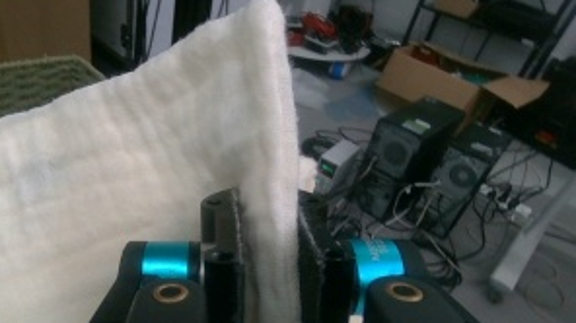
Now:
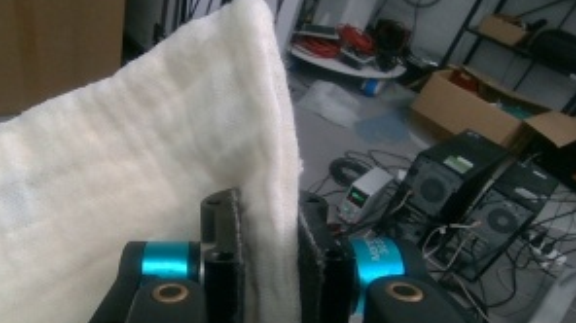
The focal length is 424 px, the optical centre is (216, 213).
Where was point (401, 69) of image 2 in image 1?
[366, 50]
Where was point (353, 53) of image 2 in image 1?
[316, 39]
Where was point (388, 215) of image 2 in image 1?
[357, 182]
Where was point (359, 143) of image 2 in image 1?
[329, 122]
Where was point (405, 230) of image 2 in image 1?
[375, 196]
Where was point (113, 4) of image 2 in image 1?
[78, 7]
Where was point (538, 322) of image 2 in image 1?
[504, 266]
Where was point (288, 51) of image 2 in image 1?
hidden
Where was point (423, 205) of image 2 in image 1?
[388, 169]
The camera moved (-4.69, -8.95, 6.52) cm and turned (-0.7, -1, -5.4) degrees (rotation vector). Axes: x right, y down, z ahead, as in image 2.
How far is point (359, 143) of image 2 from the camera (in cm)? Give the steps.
Match in image 1: (329, 122)
Lens distortion: small
With the camera's turn undone = (329, 122) rotated by (0.7, 1, 5.4) degrees = (346, 128)
Shift in y = 128 − 143 = -15 px
Pixels from centre = 128 − 213 = -85 px
Depth = (focal length × move down − pixels from centre × move ahead) / shift = (424 × (-8.95) − (-85) × 6.52) / (-15) = (-3794.8 − (-554.2)) / (-15) = -3240.6 / (-15) = 216.0 cm
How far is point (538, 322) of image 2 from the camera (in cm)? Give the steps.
Match in image 1: (504, 266)
Lens distortion: small
With the camera's turn undone = (504, 266) rotated by (0.7, 1, 5.4) degrees = (508, 289)
Shift in y = 289 − 322 = -33 px
Pixels from centre = 289 − 213 = 76 px
Depth = (focal length × move down − pixels from centre × move ahead) / shift = (424 × (-8.95) − 76 × 6.52) / (-33) = (-3794.8 − 495.52) / (-33) = -4290.32 / (-33) = 130.0 cm
